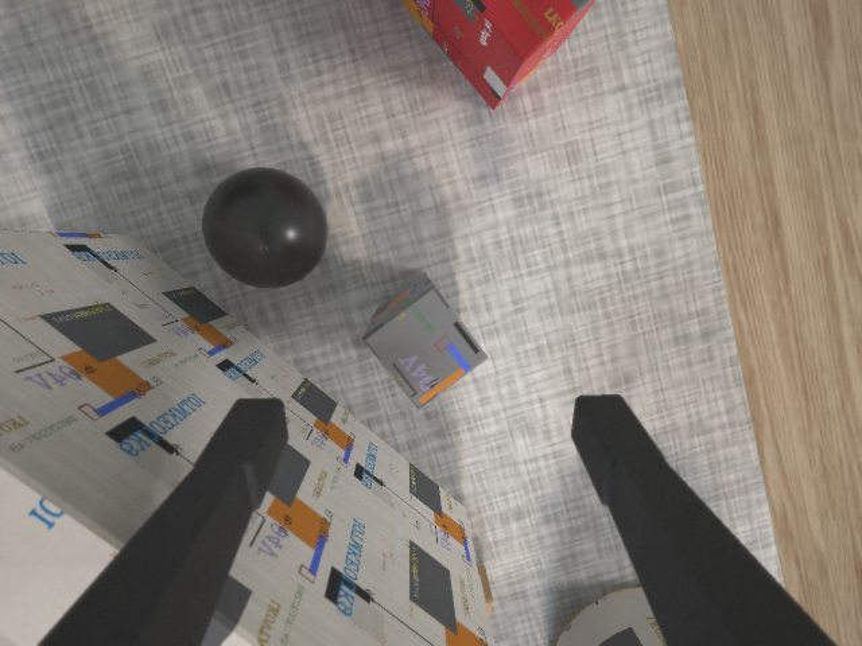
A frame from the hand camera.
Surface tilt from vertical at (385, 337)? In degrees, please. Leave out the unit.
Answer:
90
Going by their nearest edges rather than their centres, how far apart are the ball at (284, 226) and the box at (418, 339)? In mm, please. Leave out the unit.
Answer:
26
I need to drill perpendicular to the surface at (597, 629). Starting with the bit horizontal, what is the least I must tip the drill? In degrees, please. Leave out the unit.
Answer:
0
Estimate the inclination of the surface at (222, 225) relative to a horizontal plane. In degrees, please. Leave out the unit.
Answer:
25
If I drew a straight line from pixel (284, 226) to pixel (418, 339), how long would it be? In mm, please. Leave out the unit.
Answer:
57
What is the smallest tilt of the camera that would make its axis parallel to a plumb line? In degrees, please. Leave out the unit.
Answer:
9
